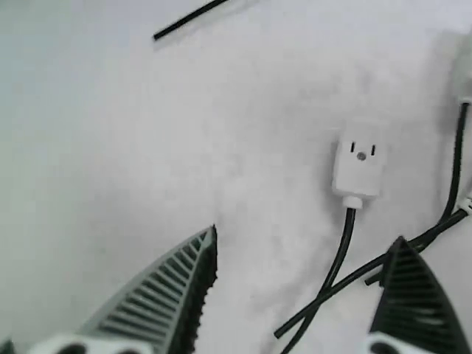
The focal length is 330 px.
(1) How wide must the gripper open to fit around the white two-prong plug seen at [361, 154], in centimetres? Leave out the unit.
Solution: 2.8
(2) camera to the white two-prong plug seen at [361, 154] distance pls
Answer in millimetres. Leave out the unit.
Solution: 203
